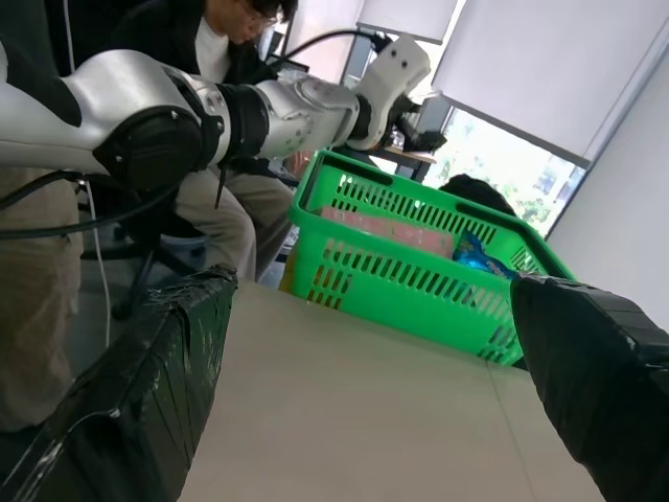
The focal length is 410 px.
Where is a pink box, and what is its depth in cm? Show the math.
Location: (437, 243)
Edge pixels: (322, 210), (453, 247)
Size in pixels = sqrt((453 - 322)^2 + (247 - 210)^2) = 136 px
Real size: about 22.4 cm
Depth = focal length * real size / size in pixels = 410 * 22.4 / 136 = 67.5 cm
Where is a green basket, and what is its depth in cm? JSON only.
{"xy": [384, 281], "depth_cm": 45.2}
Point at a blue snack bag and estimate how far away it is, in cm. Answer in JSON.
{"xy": [470, 255], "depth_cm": 61.2}
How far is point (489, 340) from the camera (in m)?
0.47
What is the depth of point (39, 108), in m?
0.22
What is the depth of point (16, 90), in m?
0.21
